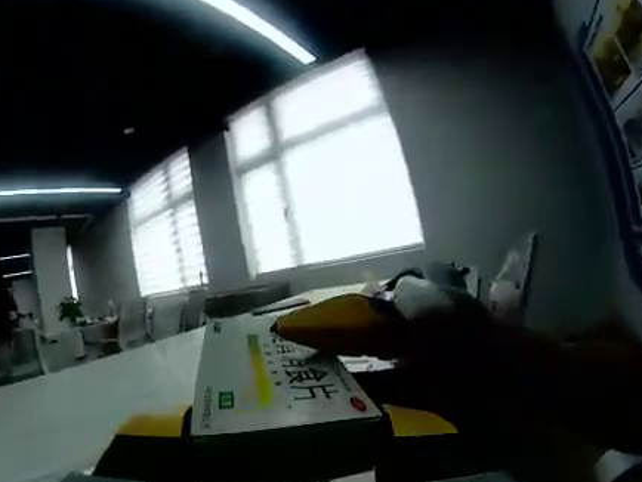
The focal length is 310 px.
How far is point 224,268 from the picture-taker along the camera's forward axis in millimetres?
3513

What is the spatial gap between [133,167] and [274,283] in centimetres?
321.3

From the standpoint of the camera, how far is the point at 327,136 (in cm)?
275.7

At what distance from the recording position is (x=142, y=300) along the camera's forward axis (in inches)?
114.46

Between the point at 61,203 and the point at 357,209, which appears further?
the point at 61,203

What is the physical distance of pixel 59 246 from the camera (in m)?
4.610

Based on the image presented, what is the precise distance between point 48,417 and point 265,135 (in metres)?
3.135

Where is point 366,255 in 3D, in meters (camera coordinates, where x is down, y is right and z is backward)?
(0.116, 0.380, -2.619)

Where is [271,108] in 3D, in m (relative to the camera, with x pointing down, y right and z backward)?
(-1.410, -0.497, -3.081)

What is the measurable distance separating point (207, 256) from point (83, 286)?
421.4 cm

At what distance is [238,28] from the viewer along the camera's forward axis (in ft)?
7.354

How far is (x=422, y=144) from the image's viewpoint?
2.299m

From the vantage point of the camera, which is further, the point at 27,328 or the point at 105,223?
the point at 105,223

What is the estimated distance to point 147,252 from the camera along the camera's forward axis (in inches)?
171.87

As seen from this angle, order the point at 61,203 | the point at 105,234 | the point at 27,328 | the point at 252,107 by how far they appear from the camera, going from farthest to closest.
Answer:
the point at 105,234
the point at 61,203
the point at 252,107
the point at 27,328

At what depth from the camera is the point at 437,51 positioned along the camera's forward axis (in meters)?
2.140

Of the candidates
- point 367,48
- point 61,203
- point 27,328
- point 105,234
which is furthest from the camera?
point 105,234

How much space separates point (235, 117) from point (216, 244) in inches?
60.15

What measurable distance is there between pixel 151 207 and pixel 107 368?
410.2cm

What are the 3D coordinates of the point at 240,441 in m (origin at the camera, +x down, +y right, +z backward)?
(0.059, -0.023, -0.077)

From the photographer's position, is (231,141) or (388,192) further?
(231,141)

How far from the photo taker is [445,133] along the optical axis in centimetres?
219.3

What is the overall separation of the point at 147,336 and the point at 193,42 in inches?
112.57
